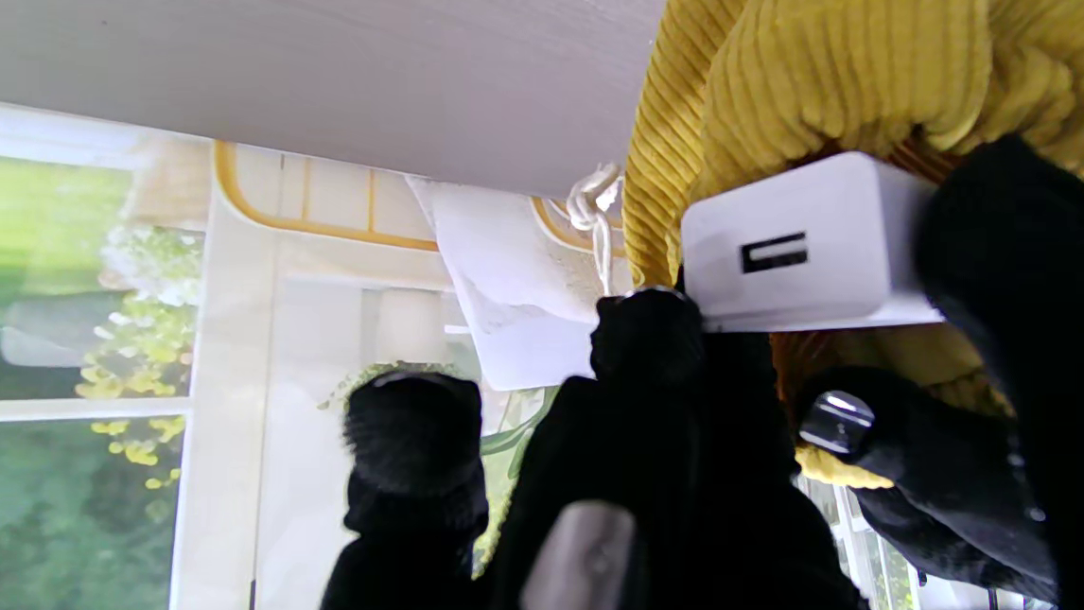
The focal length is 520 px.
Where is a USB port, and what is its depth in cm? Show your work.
Pixel: (778, 252)
Edge pixels: (741, 258), (807, 246)
Span in pixels = √((807 - 741)² + (258 - 246)²) = 67 px
True span ≈ 1.1 cm
Depth = focal length × true span / span in pixels = 520 × 1.1 / 67 = 8.5 cm
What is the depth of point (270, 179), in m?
0.439
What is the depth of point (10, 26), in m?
0.270
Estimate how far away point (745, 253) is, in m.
0.090
